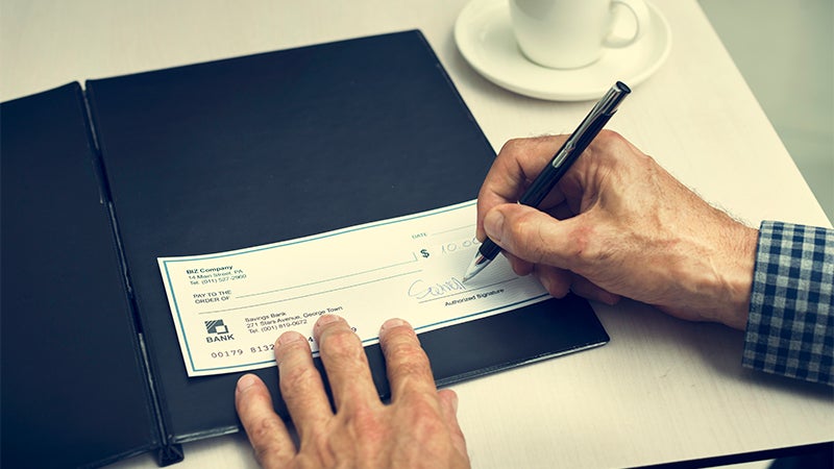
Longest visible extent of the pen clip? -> Approximately 5.1 cm
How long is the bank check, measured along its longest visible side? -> Approximately 18.1 cm
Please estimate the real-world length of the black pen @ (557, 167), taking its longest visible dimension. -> Approximately 12.3 cm
